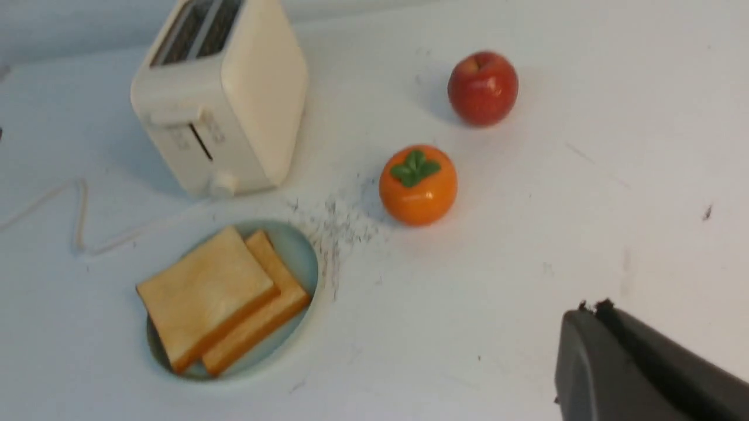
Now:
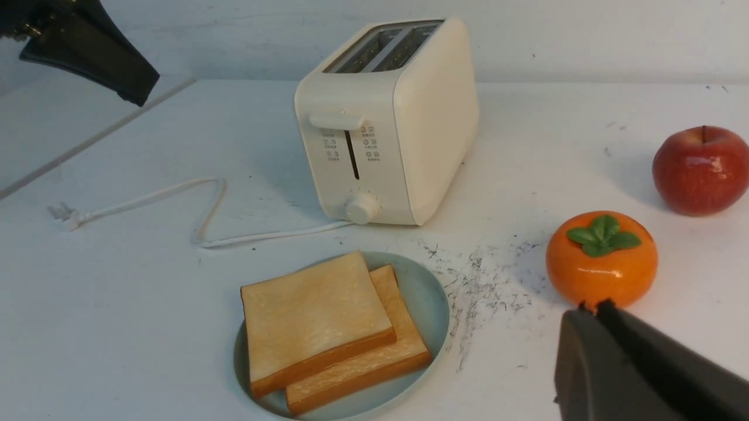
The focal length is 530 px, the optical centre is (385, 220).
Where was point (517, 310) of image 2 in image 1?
[369, 240]
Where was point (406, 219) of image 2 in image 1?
[265, 184]
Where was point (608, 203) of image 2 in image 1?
[421, 129]
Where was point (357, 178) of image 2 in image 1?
[210, 159]
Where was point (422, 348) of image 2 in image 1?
[302, 292]
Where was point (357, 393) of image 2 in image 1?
[260, 341]
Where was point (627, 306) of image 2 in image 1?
[440, 219]
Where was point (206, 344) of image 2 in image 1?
[121, 341]
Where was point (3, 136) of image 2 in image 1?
out of view
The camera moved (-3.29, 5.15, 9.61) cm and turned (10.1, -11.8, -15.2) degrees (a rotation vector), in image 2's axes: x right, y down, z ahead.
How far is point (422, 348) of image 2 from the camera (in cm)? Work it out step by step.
In image 1: (302, 292)
Lens distortion: small
Corrected for the turn = (302, 292) rotated by (-10.1, 11.8, 15.2) degrees = (381, 377)
Shift in x = 381 − 422 = -41 px
Pixels from centre = 381 − 385 = -4 px
Depth = (focal length × move right − pixels from centre × move ahead) / shift = (530 × (-3.29) − (-4) × 9.61) / (-41) = (-1743.7 − (-38.44)) / (-41) = -1705.26 / (-41) = 41.6 cm
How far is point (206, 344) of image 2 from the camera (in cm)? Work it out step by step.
In image 1: (121, 341)
Lens distortion: small
Corrected for the turn = (121, 341) rotated by (-10.1, 11.8, 15.2) degrees = (204, 370)
Shift in y = 370 − 344 = 26 px
Pixels from centre = 370 − 220 = 150 px
Depth = (focal length × move down − pixels from centre × move ahead) / shift = (530 × 5.15 − 150 × 9.61) / 26 = (2729.5 − 1441.5) / 26 = 1288 / 26 = 49.5 cm
